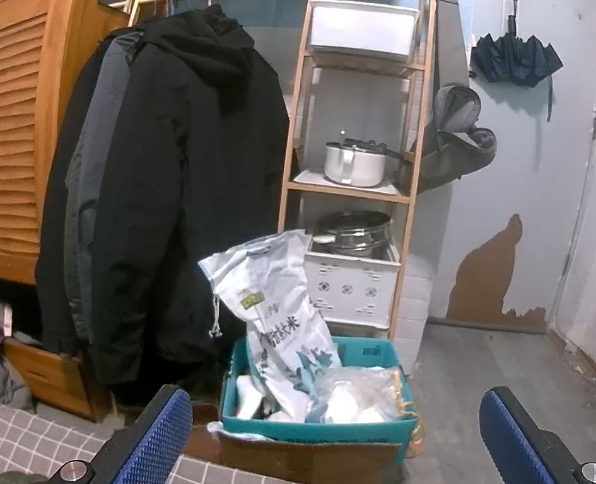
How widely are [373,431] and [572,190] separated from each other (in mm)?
1561

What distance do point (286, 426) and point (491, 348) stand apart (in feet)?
4.26

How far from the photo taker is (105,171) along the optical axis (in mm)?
665

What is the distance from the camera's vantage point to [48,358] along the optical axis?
89.4 centimetres

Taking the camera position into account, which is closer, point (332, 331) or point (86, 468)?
point (86, 468)

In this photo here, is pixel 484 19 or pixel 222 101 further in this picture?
pixel 484 19

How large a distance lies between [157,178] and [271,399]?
468 millimetres

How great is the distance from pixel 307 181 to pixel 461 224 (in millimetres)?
1007

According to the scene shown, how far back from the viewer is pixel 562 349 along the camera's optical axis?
1514mm

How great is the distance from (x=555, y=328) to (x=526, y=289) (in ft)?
0.93

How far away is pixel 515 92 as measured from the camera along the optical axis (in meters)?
1.42

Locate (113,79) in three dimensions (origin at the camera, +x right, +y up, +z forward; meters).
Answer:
(-0.378, 0.337, 0.683)

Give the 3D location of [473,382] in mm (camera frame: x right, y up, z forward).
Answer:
(661, -522, 1290)

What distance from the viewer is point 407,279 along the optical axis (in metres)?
1.21

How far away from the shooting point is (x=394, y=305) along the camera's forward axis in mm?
874

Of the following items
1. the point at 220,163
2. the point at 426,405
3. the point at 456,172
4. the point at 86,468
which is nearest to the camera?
the point at 86,468

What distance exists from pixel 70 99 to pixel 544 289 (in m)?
2.02

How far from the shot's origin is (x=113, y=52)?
0.69m

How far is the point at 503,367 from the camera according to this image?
1.39 metres

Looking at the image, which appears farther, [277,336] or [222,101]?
[222,101]

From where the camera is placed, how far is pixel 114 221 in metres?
0.66

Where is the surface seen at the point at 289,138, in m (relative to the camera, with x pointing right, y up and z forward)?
(-0.023, 0.234, 0.856)

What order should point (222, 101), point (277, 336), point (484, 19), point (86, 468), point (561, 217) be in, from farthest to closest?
point (561, 217) → point (484, 19) → point (222, 101) → point (277, 336) → point (86, 468)
